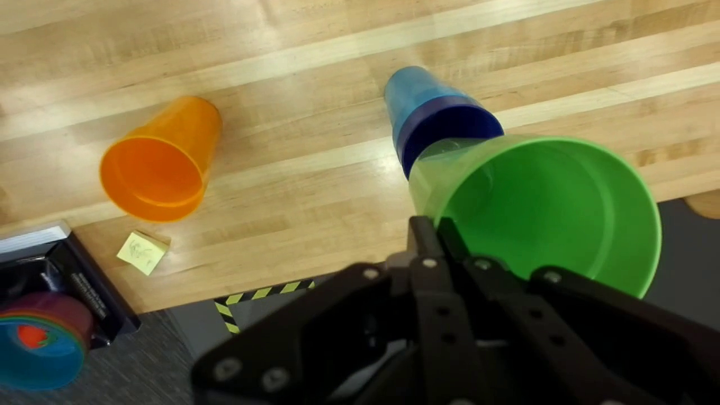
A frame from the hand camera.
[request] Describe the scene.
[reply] A black gripper holds a cup above a light wooden table, with another cup partly hidden behind it. An orange cup and a small pad of notes are on the left side of the table. Below the table's edge at the lower left, there is a dark box and some stacked round containers.
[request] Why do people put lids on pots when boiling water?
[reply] A lid traps heat, so the water boils faster.
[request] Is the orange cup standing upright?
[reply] No, the orange cup is lying on its side.
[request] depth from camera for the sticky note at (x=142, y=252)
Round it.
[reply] about 0.57m
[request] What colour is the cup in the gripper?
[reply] Bright green
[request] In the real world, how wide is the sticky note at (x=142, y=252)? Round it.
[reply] about 0.05m
